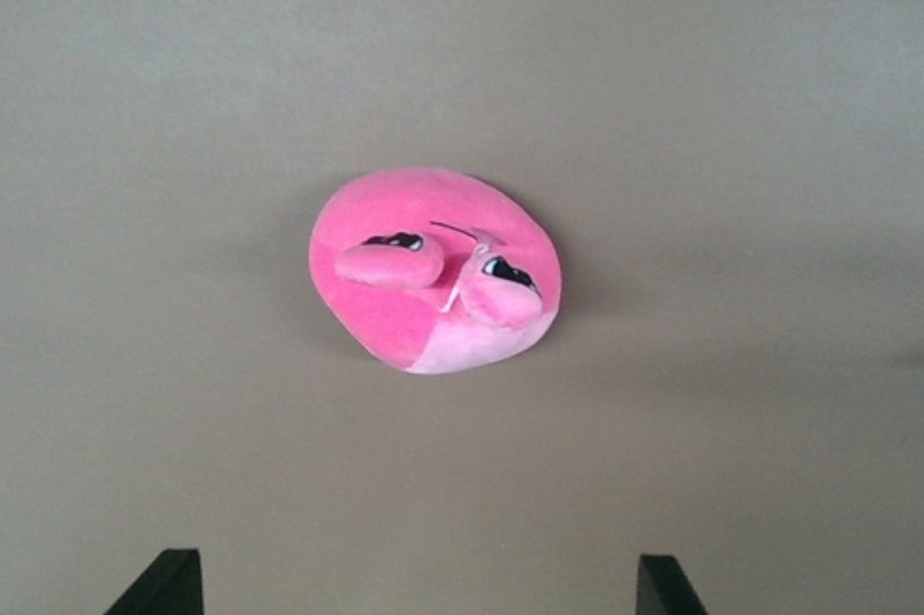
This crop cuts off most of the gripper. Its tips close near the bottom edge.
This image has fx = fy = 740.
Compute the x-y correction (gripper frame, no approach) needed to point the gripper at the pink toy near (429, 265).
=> 1.2 centimetres left, 7.1 centimetres up.
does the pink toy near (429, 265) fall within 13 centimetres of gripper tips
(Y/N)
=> N.
